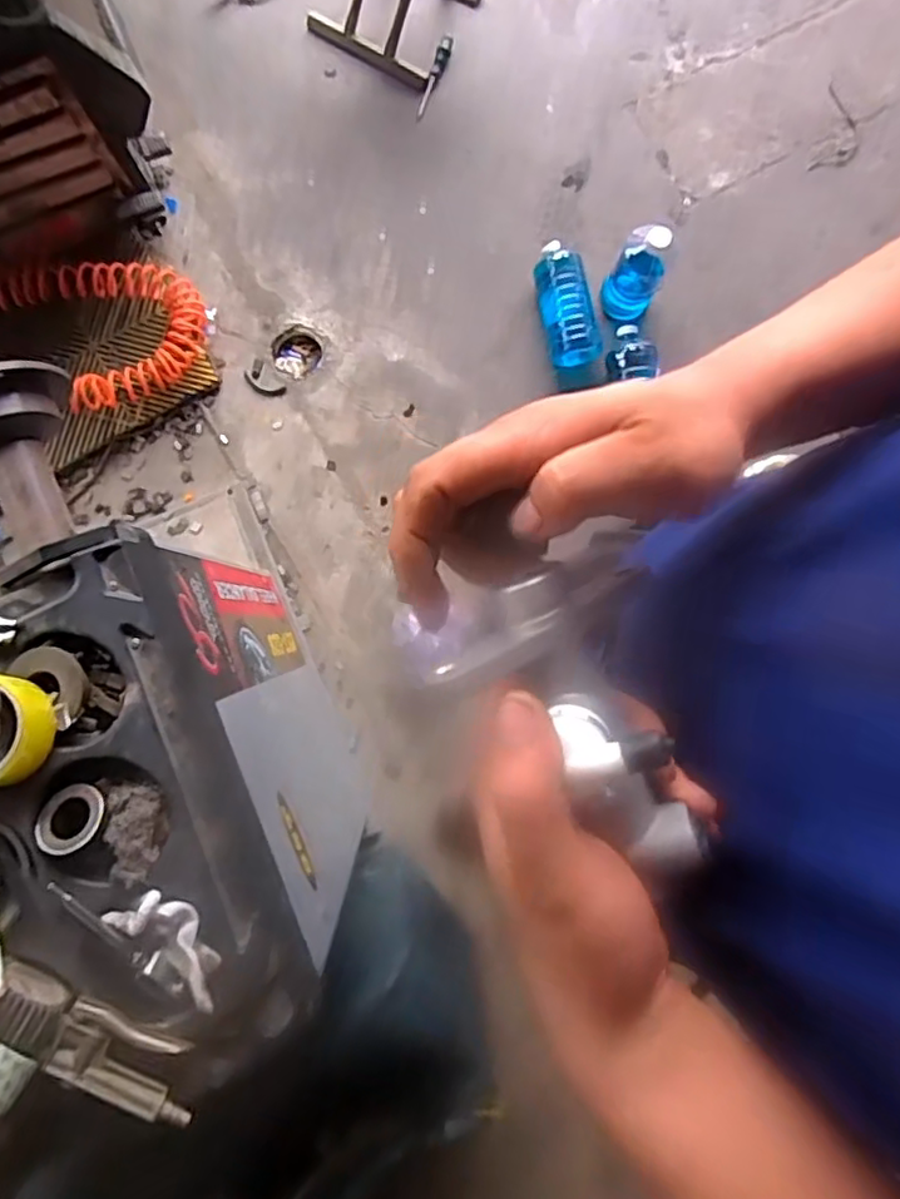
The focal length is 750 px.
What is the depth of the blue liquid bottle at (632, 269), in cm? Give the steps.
Edge pixels: (663, 225), (612, 325)
Physical size ≈ 20.1 cm
Apparent size = √((663 − 612)² + (325 − 225)²) = 112 px
Depth = focal length × physical size ÷ apparent size = 750 × 20.1 ÷ 112 = 134.6 cm
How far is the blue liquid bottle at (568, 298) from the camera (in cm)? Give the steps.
Edge pixels: (550, 242), (581, 368)
Physical size ≈ 24.6 cm
Apparent size = √((581 − 550)² + (368 − 242)²) = 130 px
Depth = focal length × physical size ÷ apparent size = 750 × 24.6 ÷ 130 = 141.9 cm
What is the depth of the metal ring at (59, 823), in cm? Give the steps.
Edge pixels: (69, 784), (69, 856)
Physical size ≈ 6.2 cm
Apparent size = 856 − 784 = 72 px
Depth = focal length × physical size ÷ apparent size = 750 × 6.2 ÷ 72 = 64.6 cm
